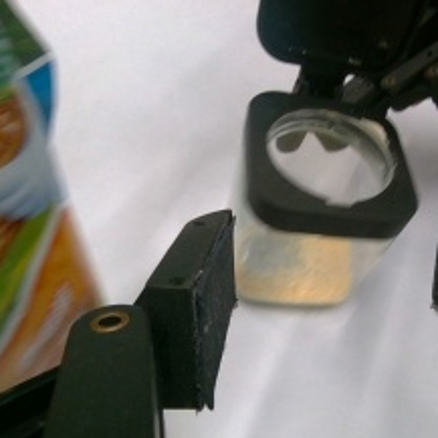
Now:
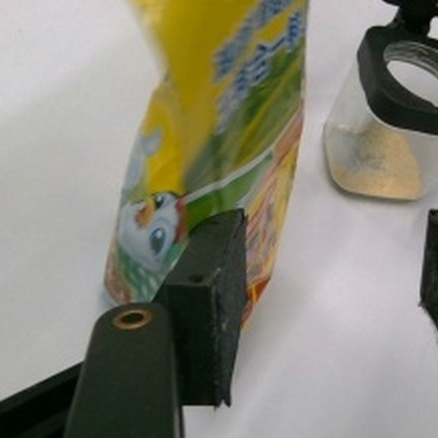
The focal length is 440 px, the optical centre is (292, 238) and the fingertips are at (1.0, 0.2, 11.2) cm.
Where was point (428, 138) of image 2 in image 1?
[338, 237]
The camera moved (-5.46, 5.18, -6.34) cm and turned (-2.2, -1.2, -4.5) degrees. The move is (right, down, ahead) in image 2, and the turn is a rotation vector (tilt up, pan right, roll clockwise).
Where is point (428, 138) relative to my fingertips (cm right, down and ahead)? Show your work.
Match in image 1: (338, 237)
Lens distortion: small
Corrected for the turn = (338, 237) rotated by (2.2, 1.2, 4.5) degrees = (348, 224)
Parallax in y = 224 − 138 = 86 px
Pixels from centre = 224 − 238 = -14 px
Depth = (focal length × move down − pixels from centre × move ahead) / parallax = (440 × 5.18 − (-14) × (-6.34)) / 86 = (2279.2 − 88.76) / 86 = 2190.44 / 86 = 25.5 cm
Right of the camera = (x − centre x) × depth / focal length = (428 − 292) × 25.5 / 440 = 7.9 cm
Down from the camera = (y − centre y) × depth / focal length = (138 − 238) × 25.5 / 440 = -5.8 cm
From the fingertips = (right, down, depth) − fingertips = (7.9, -5.8, 25.5) − (1.0, 0.2, 11.2) = (6.9, -6.0, 14.3) cm
Between the fingers? no
